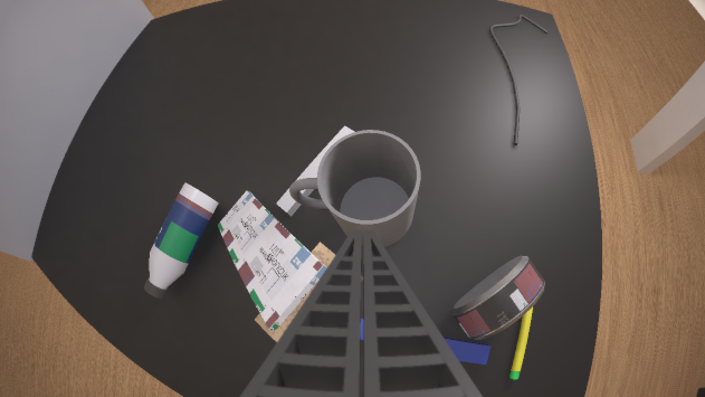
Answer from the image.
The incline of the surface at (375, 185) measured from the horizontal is 0°.
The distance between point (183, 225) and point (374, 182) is 22.6 centimeters.
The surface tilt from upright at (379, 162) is 0°.
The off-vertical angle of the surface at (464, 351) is 90°.
